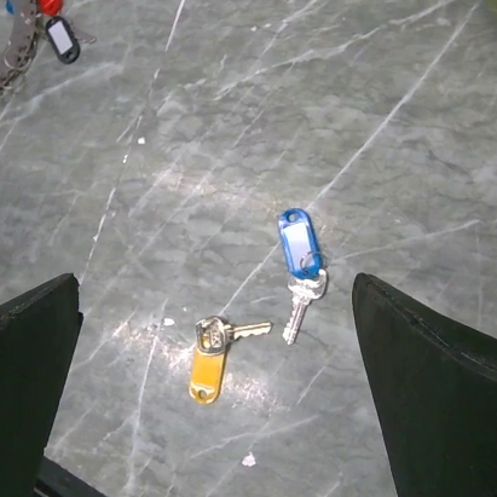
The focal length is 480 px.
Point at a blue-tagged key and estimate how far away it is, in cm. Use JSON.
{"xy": [301, 247], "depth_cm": 31.6}
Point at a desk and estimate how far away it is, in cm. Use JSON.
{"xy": [416, 120], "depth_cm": 30.7}
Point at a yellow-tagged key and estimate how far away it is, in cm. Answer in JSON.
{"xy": [208, 371], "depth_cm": 32.5}
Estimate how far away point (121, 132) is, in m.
0.385
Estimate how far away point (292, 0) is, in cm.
35.1
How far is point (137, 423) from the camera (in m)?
0.341
